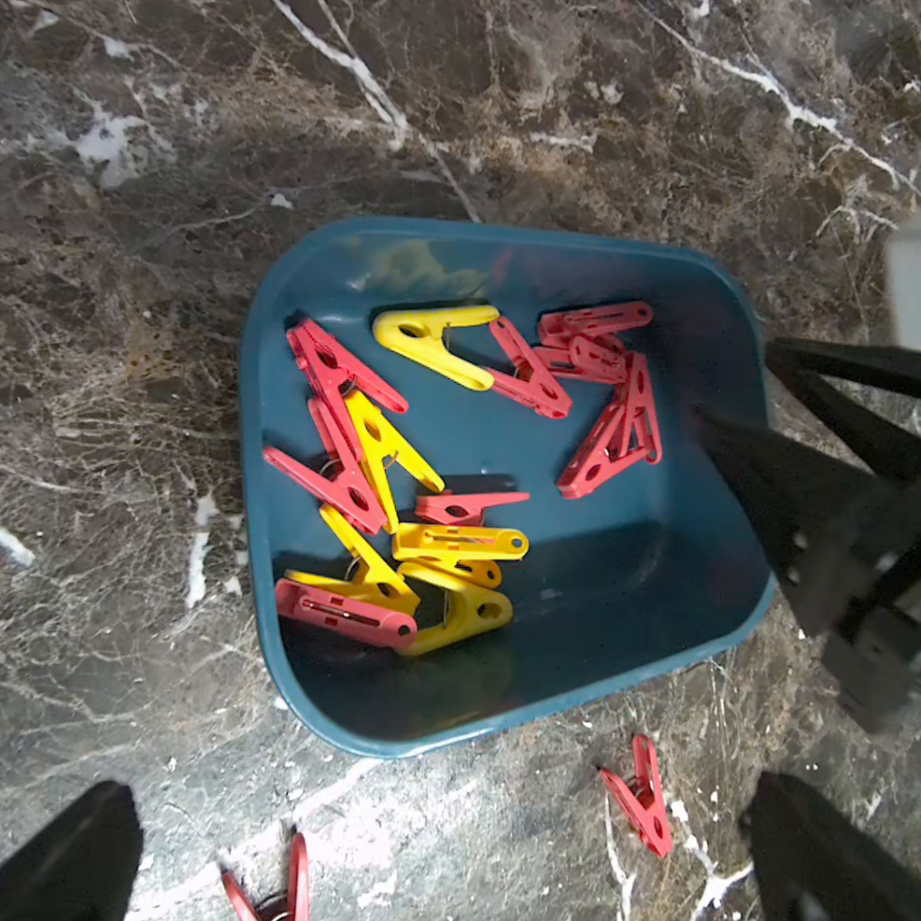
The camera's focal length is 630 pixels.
The storage box at (622,584) sits 24.9 centimeters from the gripper's fingertips.
